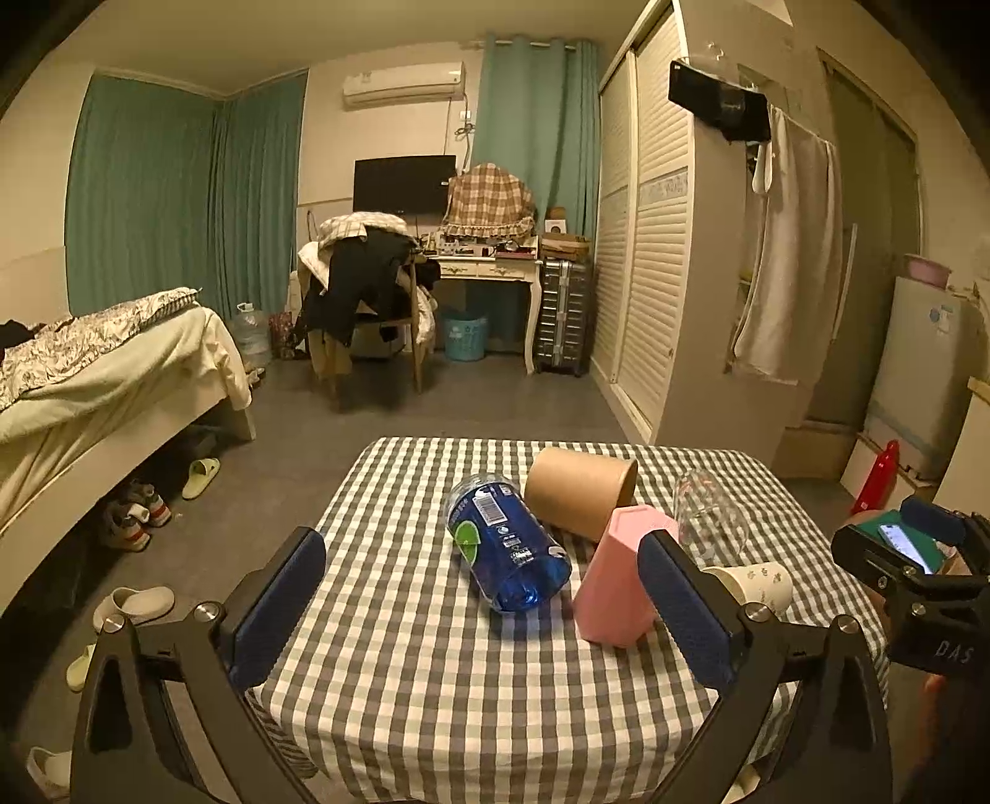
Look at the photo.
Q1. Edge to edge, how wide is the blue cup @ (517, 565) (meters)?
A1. 0.061 m

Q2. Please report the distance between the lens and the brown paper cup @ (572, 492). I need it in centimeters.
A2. 31.9 cm

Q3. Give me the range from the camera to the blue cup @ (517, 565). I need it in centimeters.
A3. 24.5 cm

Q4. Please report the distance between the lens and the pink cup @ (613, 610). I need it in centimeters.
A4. 22.5 cm

